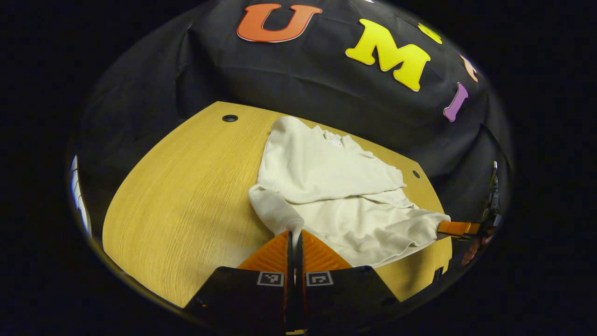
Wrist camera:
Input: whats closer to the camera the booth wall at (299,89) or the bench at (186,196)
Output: The bench.
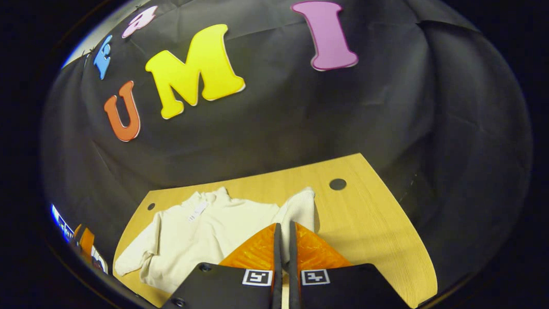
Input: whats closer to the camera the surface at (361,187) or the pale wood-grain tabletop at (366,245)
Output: The pale wood-grain tabletop at (366,245).
